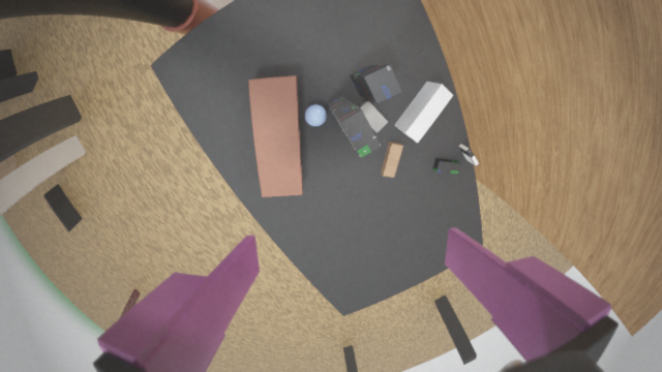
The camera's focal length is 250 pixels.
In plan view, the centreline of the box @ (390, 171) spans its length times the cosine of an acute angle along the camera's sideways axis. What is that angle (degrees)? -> 80
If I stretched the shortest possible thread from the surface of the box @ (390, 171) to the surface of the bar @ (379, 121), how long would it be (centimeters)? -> 3.7
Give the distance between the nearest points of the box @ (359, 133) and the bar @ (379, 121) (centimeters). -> 0.9
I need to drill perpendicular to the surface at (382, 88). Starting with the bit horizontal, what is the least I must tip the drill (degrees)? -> 90
